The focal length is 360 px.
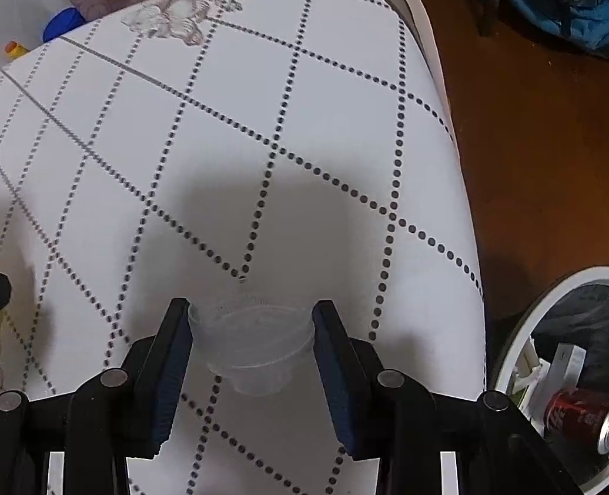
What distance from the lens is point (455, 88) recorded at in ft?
2.04

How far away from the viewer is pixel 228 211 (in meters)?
0.15

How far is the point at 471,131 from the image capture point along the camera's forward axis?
1.959 feet

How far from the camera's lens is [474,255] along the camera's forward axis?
0.14 metres

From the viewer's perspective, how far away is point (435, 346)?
130 mm

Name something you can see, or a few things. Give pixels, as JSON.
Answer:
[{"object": "clear plastic cup", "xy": [250, 346]}, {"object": "white-rimmed trash bin", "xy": [589, 370]}, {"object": "red can", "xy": [586, 411]}]

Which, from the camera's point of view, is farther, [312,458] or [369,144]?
[369,144]

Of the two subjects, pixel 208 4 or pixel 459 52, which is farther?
pixel 459 52

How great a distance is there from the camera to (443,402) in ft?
0.26

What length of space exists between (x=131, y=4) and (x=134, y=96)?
688mm

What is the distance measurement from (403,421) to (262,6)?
0.22m

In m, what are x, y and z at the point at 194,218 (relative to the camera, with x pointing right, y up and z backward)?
(-0.049, 0.013, -0.155)

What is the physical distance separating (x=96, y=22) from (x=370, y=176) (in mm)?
245

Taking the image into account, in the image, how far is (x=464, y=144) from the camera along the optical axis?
59.4 cm

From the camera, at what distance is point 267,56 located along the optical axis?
172 millimetres

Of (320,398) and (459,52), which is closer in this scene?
(320,398)

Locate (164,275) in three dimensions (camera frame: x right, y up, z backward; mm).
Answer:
(-61, -13, -151)

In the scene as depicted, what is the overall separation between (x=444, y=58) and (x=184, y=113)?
66.9 cm
